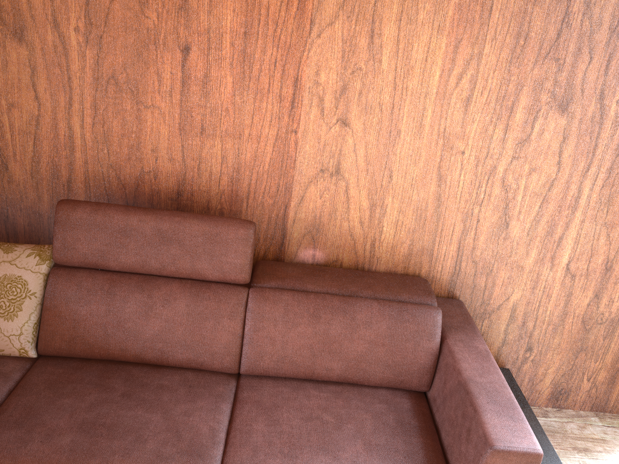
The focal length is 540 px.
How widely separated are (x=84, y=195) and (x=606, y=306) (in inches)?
78.4

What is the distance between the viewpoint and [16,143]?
181 centimetres

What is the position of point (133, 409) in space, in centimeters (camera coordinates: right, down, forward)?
(-52, 49, 150)

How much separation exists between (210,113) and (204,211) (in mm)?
350

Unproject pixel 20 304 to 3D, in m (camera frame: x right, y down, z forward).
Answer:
(-0.91, 0.21, 1.64)

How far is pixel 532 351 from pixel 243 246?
4.14ft

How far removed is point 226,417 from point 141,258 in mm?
564

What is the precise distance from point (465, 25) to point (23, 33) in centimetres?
139

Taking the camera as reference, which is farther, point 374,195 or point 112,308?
point 374,195

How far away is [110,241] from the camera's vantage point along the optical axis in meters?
1.69

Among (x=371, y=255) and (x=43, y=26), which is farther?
(x=371, y=255)

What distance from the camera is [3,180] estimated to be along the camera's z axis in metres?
1.85

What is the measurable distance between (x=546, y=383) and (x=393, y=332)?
2.96 feet

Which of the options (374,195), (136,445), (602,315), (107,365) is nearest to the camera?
(136,445)

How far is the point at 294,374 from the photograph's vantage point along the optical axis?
1.71 m

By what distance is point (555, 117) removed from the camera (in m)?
1.80

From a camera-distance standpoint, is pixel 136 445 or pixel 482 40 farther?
pixel 482 40

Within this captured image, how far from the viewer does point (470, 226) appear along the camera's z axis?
1.94 m

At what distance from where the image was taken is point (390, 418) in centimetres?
160

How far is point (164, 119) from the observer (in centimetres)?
178

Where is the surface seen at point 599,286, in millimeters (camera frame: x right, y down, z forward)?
(1072, 195, 2044)

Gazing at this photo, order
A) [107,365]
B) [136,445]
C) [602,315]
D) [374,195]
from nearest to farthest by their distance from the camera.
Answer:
[136,445]
[107,365]
[374,195]
[602,315]

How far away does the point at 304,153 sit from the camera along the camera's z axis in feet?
6.01
